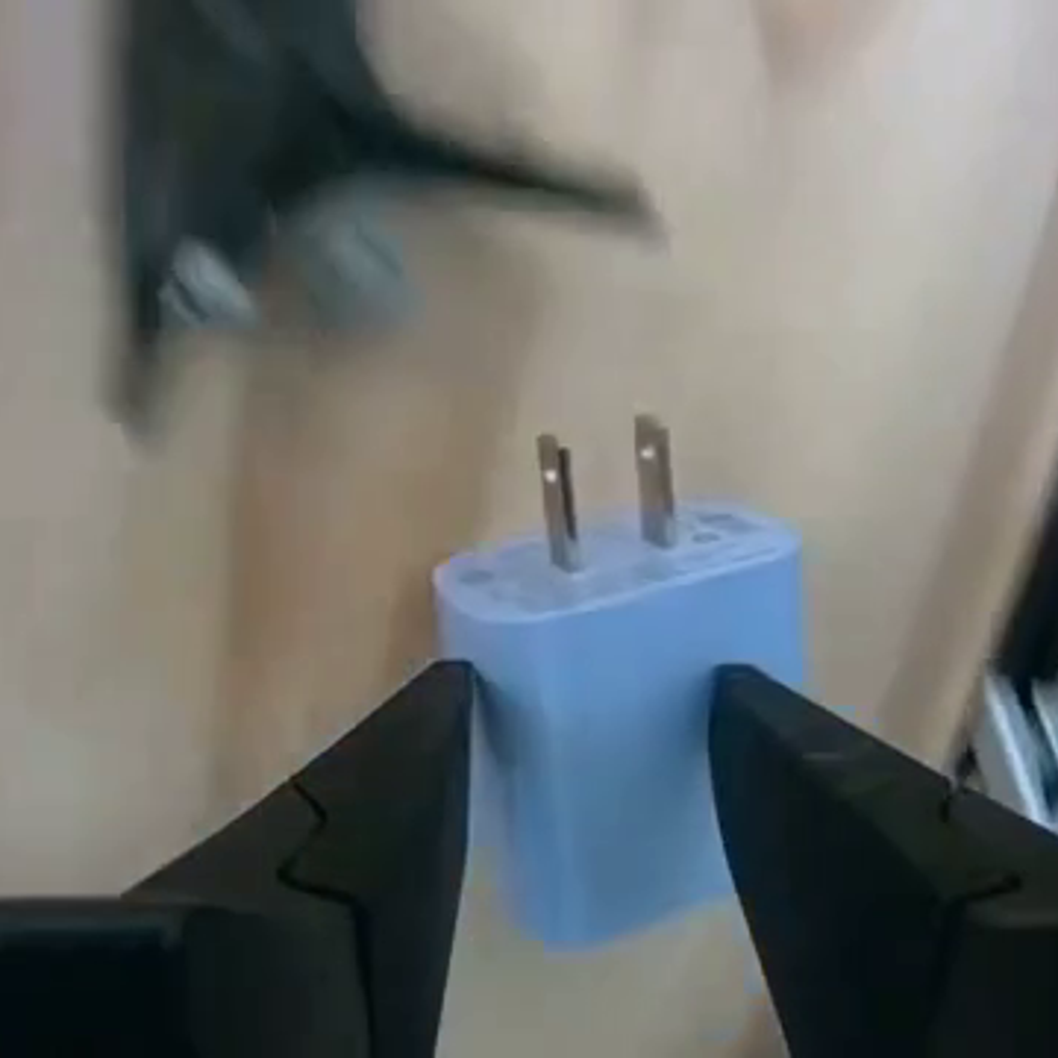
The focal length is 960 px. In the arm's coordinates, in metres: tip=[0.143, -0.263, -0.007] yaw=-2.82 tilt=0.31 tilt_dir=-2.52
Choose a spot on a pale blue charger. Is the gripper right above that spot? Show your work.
Pale blue charger: at (621, 706)
Going straight down, the gripper lands at: (592, 704)
Error right in the picture ≈ -0.002 m
Error up in the picture ≈ 0.006 m
Picture right, in the arm's axes = (cos(yaw), sin(yaw)) = (cos(-2.82), sin(-2.82)) = (-0.949, -0.316)
Picture up, in the arm's axes = (-sin(yaw), cos(yaw)) = (0.316, -0.949)
Move = error right × picture right + error up × picture up = -0.002 × (-0.949, -0.316) + 0.006 × (0.316, -0.949) = (0.004, -0.005) m
New position = tip + move = (0.143, -0.263) + (0.004, -0.005) = (0.147, -0.268) m
Distance to move = √(0.004² + (-0.005)²) = 0.006 m
Lined up (within 0.02 m)? 0.006 < 0.02, so yes
